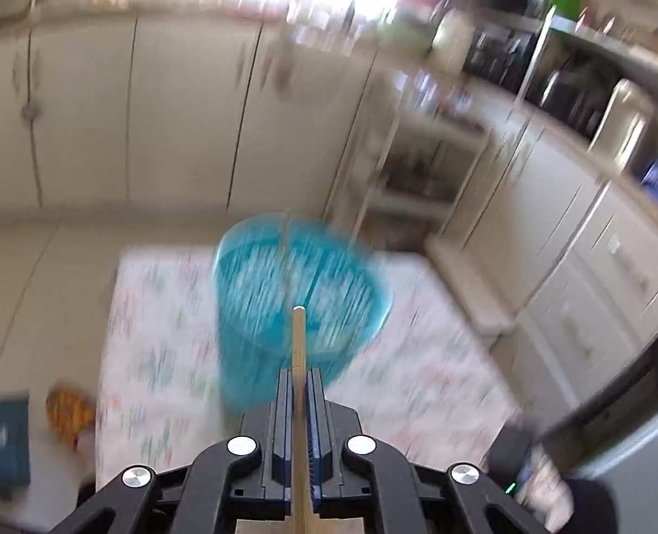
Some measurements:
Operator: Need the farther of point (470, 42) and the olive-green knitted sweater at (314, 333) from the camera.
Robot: This photo doesn't show any olive-green knitted sweater.
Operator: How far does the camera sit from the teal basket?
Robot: Somewhere near 0.319 m.
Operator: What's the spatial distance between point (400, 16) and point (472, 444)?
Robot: Straight line: 1.461 m.
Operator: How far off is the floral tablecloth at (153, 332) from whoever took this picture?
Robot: Approximately 0.336 m.
